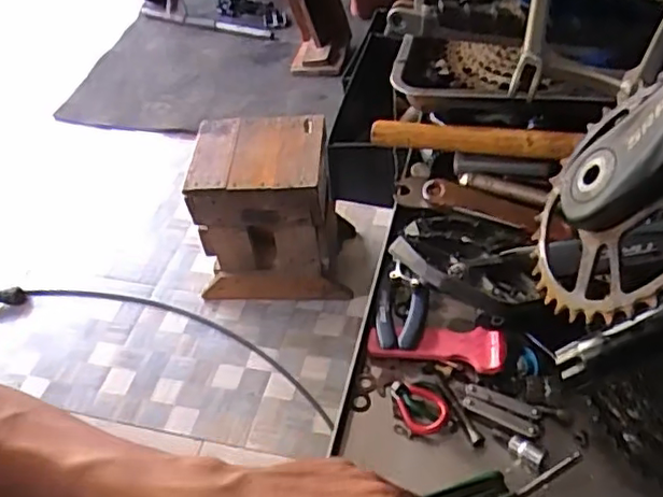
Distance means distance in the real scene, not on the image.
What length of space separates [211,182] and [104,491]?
3.892 feet

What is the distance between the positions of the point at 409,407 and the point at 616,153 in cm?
30.4

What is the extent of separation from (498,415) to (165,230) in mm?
1484

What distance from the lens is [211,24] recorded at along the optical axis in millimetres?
2568

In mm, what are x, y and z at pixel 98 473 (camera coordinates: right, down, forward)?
(-107, 104, 305)

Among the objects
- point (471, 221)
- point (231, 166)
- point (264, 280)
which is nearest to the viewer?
point (471, 221)

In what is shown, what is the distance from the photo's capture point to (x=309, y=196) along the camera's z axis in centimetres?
141.5

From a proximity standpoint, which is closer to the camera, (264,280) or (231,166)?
(231,166)

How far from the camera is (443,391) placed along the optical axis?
0.566 m

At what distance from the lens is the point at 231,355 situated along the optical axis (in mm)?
1600

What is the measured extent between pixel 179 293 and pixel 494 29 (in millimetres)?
1255

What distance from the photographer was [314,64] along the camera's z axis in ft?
7.493

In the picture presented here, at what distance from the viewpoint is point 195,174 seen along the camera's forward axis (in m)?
1.480

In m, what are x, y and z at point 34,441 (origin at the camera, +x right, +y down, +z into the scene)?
(-0.147, 0.096, 0.328)

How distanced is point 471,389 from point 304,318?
1098 mm

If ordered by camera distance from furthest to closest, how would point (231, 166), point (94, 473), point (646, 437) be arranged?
point (231, 166) → point (646, 437) → point (94, 473)

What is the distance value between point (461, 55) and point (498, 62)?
4.8cm

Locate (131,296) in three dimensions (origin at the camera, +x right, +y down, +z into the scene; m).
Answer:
(-0.536, 0.129, 1.779)

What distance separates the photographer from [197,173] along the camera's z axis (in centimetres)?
148.2

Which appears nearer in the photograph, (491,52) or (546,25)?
(546,25)

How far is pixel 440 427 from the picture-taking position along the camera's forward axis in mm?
539

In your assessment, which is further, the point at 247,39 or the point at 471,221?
the point at 247,39

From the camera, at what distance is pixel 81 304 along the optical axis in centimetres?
174.8
